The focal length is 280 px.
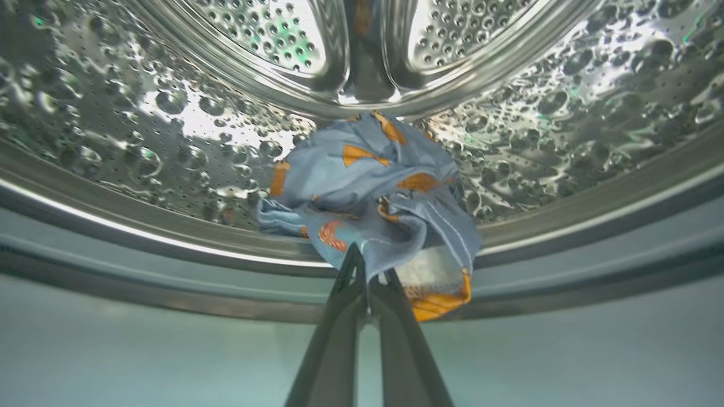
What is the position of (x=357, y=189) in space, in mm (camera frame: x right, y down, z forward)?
(-2, -17, 185)

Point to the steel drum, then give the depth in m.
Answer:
(142,113), 0.243 m

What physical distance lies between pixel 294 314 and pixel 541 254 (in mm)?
124

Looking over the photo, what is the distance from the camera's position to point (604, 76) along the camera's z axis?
0.216 m

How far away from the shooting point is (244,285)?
14.2cm

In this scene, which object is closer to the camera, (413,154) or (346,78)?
(413,154)

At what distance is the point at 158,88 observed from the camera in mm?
261

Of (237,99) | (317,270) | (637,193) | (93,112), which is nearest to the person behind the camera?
(637,193)

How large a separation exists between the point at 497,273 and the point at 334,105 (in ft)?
0.988

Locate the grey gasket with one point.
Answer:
(169,265)

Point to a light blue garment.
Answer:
[367,187]

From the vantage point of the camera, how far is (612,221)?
10.8 cm

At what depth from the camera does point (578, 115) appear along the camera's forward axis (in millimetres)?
227

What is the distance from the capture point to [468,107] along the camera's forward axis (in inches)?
12.28

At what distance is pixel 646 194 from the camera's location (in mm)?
102

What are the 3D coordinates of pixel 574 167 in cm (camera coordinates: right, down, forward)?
(17.1, -3.8, 21.8)

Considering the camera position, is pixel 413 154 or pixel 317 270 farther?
pixel 413 154

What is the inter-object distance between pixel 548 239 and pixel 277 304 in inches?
5.31

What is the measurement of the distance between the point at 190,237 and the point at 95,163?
0.142 meters

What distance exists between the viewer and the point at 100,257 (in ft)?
0.378
